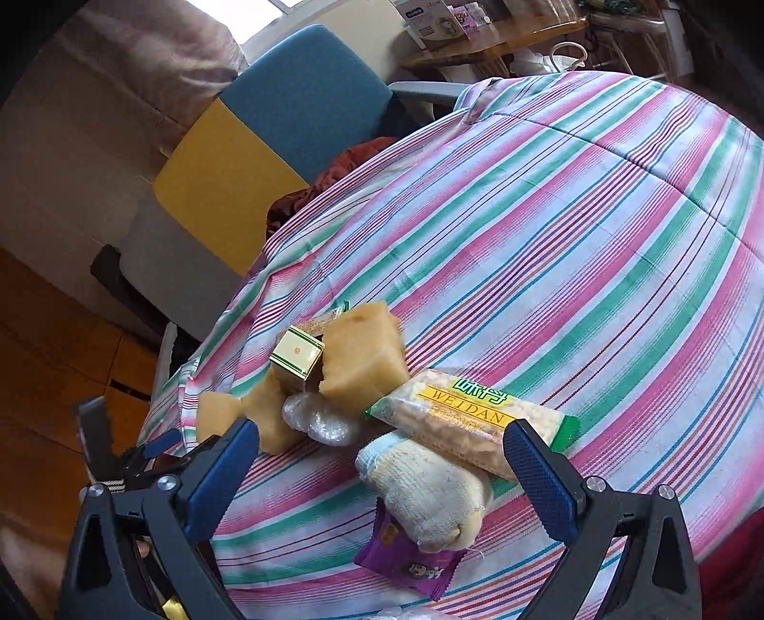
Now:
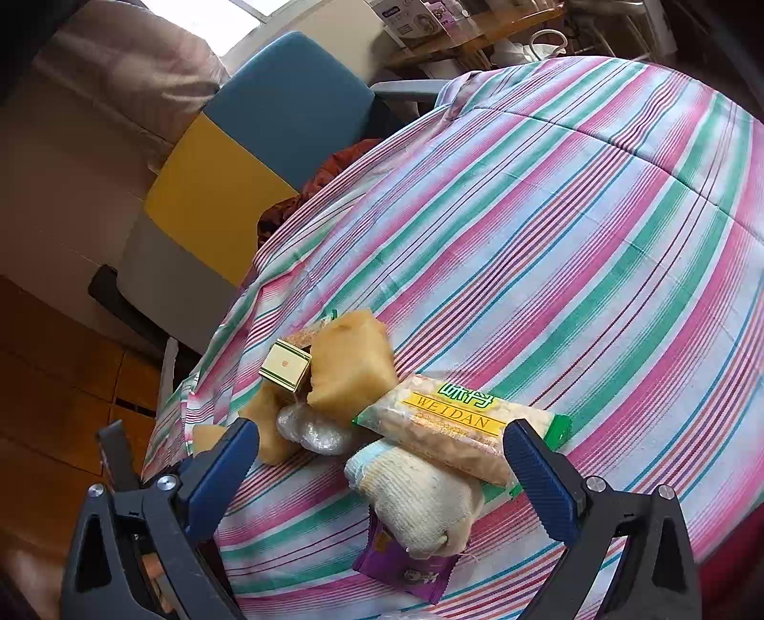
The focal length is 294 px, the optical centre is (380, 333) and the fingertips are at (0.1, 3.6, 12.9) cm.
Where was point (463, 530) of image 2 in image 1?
[475, 523]
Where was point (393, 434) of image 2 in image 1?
[406, 426]
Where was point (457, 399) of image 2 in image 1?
[472, 394]
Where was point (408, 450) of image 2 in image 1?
[421, 443]
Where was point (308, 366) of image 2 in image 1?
[320, 355]
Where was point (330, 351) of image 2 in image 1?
[343, 341]
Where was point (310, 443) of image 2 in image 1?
[317, 433]
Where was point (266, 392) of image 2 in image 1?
[271, 380]
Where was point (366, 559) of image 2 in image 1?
[370, 552]
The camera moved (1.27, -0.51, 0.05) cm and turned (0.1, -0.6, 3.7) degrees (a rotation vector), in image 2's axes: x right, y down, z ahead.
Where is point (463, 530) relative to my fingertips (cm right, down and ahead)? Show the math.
Match in image 1: (475, 523)
Lens distortion: too large to triangulate
Estimated depth ≈ 10.9 cm
Right of the camera ≈ 3.8 cm
Down from the camera ≈ 9.1 cm
Offset = (right, down, depth) − fingertips = (3.8, 9.1, 10.9) − (0.1, 3.6, 12.9) = (3.7, 5.5, -2.0) cm
Between the fingers? no
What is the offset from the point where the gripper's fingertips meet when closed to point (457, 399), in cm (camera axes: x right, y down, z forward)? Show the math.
Match in image 1: (472, 394)
Lens distortion: too large to triangulate
Estimated depth ≈ 15.4 cm
Right of the camera ≈ 4.2 cm
Down from the camera ≈ 3.6 cm
Offset = (right, down, depth) − fingertips = (4.2, 3.6, 15.4) − (0.1, 3.6, 12.9) = (4.1, 0.0, 2.5) cm
Between the fingers? no
